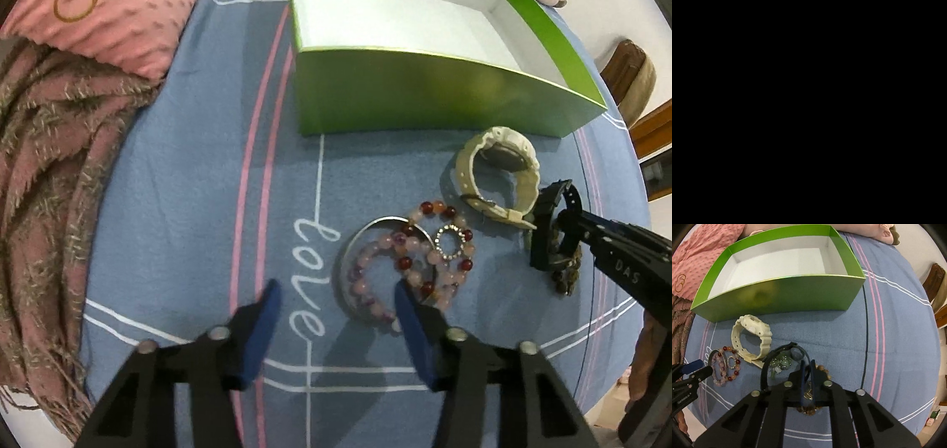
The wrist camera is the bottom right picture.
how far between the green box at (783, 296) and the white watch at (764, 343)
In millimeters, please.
61 mm.
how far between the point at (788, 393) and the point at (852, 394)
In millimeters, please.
50 mm.
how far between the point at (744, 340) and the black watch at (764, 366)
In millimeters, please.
70 mm.
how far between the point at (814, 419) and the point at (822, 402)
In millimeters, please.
90 mm.
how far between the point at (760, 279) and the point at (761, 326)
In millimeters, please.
129 mm.
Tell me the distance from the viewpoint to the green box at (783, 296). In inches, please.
4.6 in.
